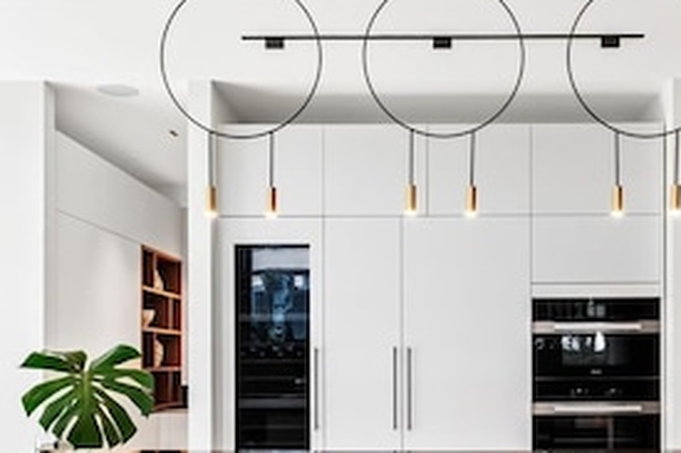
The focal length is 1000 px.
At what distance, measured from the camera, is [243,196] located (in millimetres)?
5380

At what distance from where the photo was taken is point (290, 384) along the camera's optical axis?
5239mm

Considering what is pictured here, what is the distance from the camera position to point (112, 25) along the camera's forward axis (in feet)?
15.1

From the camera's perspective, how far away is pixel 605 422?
5.13 meters

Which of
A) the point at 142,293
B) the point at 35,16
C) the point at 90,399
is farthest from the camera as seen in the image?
the point at 142,293

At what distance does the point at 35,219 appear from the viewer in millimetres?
5445

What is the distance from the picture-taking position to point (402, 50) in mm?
4772

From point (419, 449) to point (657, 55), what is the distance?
90.8 inches

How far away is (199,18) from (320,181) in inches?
48.8

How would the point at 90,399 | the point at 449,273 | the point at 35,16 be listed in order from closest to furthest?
the point at 90,399 → the point at 35,16 → the point at 449,273

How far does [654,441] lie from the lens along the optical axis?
5.03 m

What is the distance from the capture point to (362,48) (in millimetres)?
4478

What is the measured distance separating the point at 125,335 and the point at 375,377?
2363 millimetres

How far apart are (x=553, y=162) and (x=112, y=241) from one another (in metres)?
3.02

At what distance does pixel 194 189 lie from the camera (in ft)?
17.3

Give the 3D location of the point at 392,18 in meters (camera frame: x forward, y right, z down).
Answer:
(4.42, 0.23, -0.88)

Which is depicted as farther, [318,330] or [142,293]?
[142,293]

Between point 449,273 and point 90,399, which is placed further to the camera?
point 449,273

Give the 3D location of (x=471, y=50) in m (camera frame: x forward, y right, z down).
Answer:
(4.74, 0.62, -0.81)

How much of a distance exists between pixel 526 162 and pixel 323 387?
161 centimetres

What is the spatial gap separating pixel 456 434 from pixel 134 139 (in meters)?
2.97

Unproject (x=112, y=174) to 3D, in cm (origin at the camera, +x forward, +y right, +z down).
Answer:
(676, -148, -32)

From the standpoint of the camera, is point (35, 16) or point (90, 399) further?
point (35, 16)
